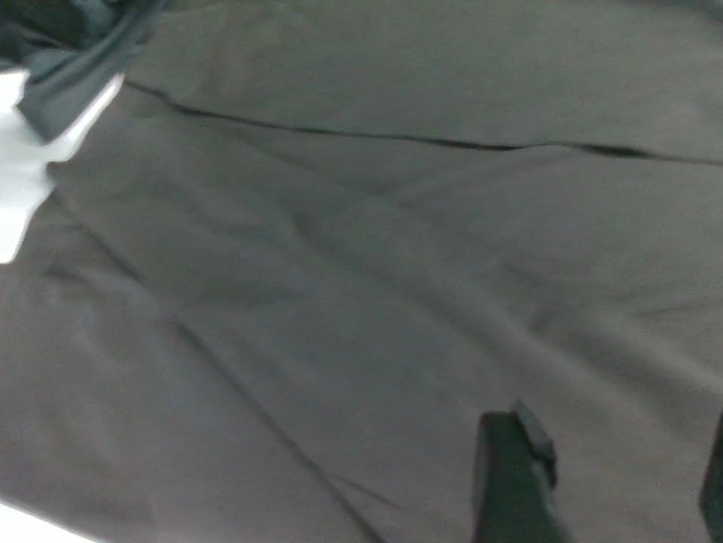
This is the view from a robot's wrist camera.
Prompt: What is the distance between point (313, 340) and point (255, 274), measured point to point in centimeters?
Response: 6.9

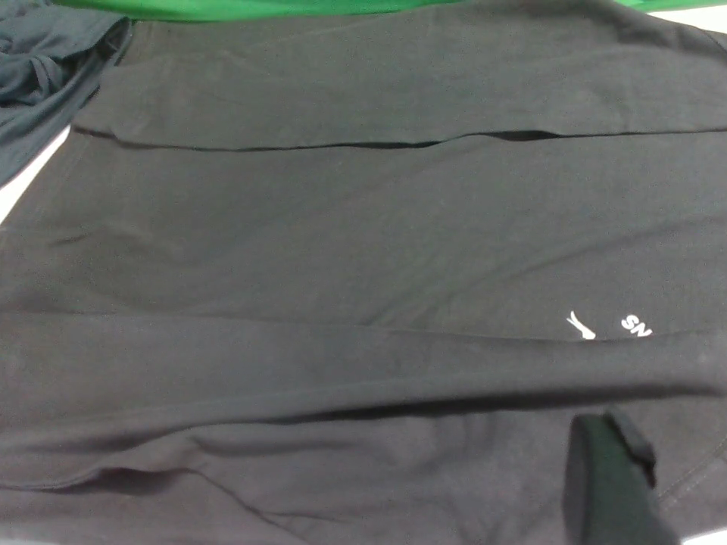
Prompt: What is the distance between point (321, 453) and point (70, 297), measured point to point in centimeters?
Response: 23.6

